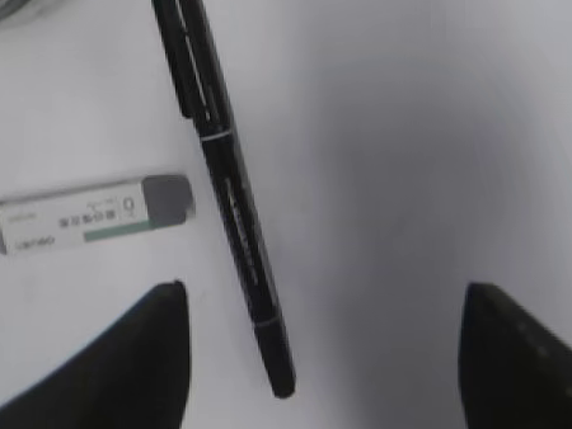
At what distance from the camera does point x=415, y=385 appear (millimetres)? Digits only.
223
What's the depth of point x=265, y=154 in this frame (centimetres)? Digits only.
20.1
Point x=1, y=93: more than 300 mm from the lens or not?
No
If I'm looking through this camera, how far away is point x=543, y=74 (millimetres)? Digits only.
191
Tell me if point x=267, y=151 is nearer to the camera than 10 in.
Yes
